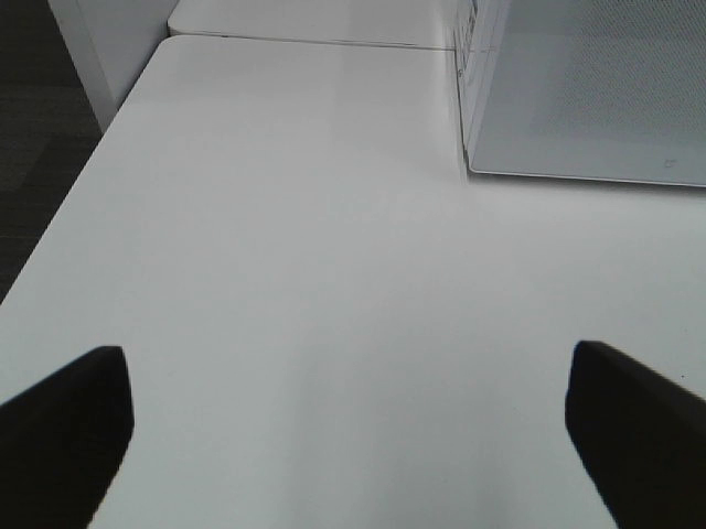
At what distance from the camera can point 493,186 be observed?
1.652 ft

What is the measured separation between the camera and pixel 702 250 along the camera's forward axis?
455mm

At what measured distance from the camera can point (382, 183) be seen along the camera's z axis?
1.667 feet

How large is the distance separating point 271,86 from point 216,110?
70 mm

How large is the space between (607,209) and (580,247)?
55 mm

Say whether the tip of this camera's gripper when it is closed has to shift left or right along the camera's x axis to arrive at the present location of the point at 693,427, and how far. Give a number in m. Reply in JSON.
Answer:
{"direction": "right", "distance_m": 0.052}

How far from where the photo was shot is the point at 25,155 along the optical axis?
1457 mm

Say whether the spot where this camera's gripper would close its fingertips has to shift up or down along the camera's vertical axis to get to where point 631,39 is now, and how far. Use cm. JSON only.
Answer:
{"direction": "up", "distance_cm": 17.7}

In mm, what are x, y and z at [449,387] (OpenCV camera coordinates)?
(68, 101, 376)

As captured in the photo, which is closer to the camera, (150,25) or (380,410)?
(380,410)

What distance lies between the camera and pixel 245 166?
52.3cm

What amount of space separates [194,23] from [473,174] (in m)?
0.418

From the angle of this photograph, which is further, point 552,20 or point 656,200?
point 656,200

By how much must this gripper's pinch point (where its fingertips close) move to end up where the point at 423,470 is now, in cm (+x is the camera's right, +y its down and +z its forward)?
(4.5, 11.1, 21.9)

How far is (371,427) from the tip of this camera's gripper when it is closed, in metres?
0.253

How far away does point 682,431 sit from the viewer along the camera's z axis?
3.35 inches

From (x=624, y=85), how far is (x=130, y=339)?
41.9 centimetres

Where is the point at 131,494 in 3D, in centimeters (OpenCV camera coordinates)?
(-13.1, 15.2, 32.9)

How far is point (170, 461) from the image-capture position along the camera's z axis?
34.3 centimetres

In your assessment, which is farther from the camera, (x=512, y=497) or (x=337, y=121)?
(x=337, y=121)

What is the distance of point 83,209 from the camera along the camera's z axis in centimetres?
48.6

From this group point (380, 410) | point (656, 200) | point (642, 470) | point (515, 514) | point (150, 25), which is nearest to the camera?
point (642, 470)

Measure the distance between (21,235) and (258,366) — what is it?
3.750 feet

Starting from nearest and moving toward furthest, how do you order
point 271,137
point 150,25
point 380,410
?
point 380,410 < point 271,137 < point 150,25

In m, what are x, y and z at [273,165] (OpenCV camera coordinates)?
(-0.075, -0.072, 0.524)

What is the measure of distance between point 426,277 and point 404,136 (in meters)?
0.178

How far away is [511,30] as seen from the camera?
39.6 cm
